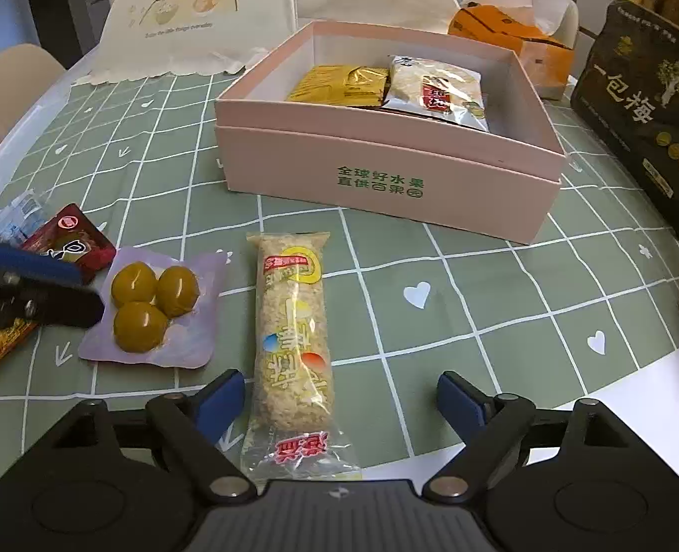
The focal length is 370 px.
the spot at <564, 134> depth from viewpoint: 305 millimetres
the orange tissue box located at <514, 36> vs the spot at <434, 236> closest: The spot at <434, 236>
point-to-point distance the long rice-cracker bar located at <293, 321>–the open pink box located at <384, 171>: 99 millimetres
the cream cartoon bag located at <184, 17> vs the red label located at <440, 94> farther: The cream cartoon bag
